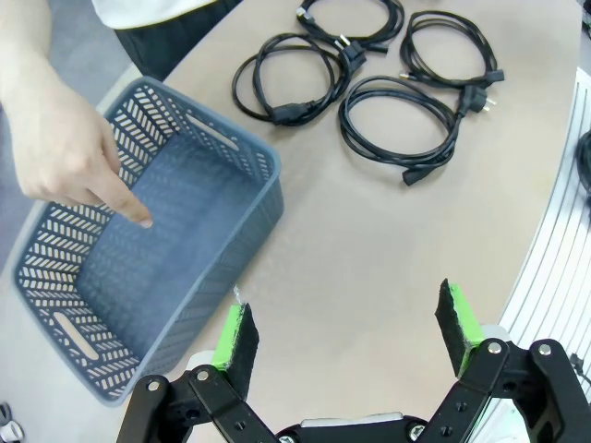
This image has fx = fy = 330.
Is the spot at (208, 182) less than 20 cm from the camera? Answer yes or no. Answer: No
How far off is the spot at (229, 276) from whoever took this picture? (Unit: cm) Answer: 36 cm
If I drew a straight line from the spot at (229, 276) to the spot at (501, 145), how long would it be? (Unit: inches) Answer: 16 in
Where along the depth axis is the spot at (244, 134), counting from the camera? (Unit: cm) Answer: 31 cm
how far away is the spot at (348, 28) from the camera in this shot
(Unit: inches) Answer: 19 in
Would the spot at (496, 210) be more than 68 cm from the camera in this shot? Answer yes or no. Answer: No
